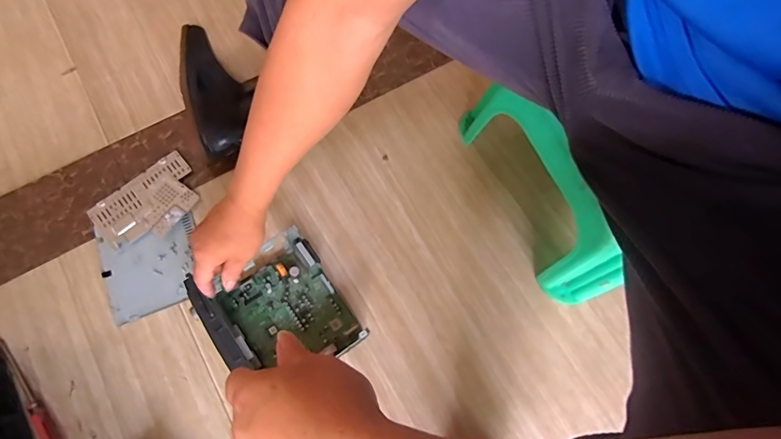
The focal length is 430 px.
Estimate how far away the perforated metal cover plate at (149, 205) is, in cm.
71.7
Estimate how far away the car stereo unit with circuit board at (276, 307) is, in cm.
60.4
